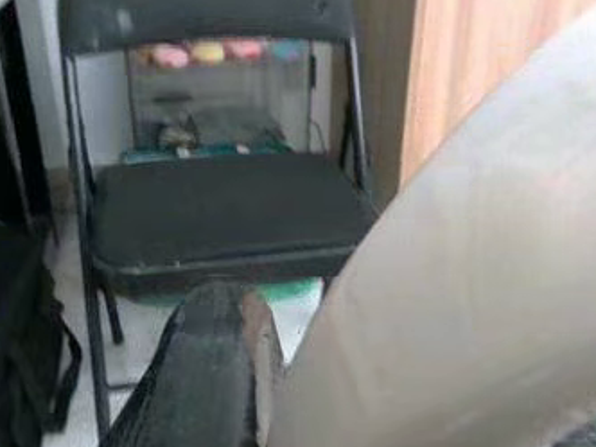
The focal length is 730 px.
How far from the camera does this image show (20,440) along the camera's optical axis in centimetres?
99.1

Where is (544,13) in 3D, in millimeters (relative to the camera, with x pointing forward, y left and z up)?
(1320, -421, 357)

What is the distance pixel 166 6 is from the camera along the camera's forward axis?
100.5cm

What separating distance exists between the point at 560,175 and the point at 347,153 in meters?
1.065

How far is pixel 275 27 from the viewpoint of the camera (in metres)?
1.031

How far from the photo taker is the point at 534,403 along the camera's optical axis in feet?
0.219

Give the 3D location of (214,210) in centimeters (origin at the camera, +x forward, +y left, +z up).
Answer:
(93.9, 10.9, 1.5)

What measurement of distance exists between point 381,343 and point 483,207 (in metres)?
0.016

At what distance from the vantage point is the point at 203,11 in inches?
39.91

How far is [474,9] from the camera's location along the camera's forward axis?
4.247 ft

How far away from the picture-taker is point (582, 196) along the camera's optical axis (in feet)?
0.209

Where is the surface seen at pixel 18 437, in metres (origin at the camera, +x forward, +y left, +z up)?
(0.986, 0.401, -0.306)

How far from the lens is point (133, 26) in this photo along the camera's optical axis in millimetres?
994

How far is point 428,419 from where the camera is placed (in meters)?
0.067
